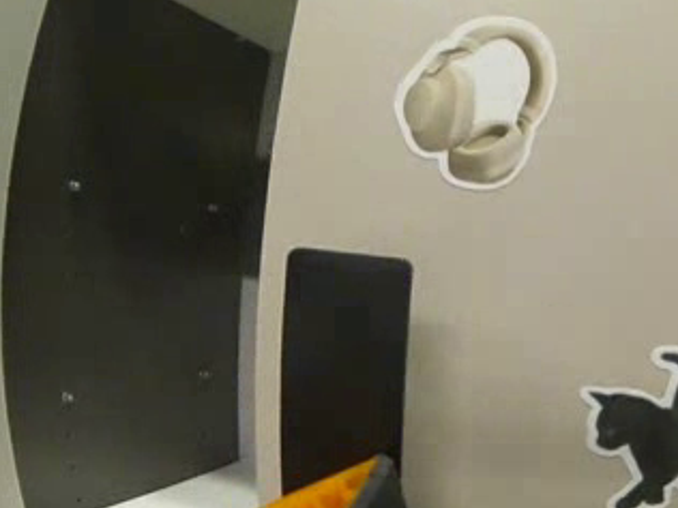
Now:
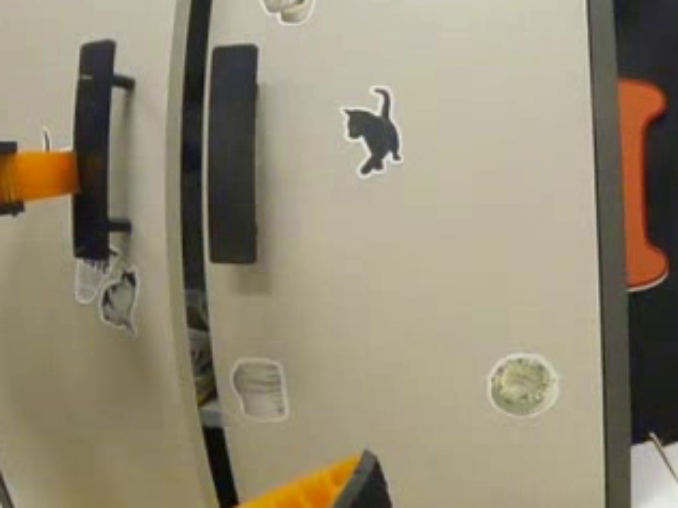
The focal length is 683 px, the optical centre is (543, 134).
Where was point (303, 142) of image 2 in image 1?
[500, 427]
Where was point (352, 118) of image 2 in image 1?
[607, 394]
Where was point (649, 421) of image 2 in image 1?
out of view
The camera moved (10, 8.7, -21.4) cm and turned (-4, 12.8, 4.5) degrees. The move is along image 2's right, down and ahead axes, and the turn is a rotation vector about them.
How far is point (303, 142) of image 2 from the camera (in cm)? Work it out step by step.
Same point in image 1: (500, 427)
Lens distortion: too large to triangulate
Estimated depth ≈ 40.9 cm
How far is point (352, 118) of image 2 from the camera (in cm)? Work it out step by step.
Same point in image 1: (607, 394)
Lens distortion: too large to triangulate
Estimated depth ≈ 41.4 cm
